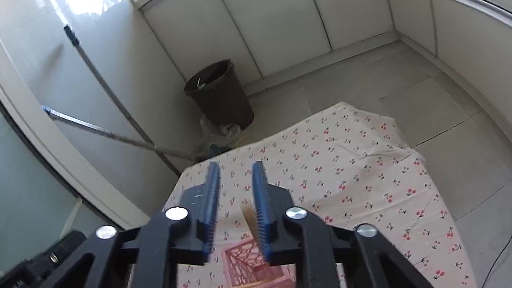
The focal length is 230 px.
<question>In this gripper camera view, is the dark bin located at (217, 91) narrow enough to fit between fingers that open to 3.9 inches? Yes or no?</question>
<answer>no</answer>
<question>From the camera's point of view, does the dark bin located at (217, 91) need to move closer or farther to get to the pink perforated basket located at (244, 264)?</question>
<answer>closer</answer>
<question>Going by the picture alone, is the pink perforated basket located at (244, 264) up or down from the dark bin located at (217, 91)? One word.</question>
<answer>down</answer>
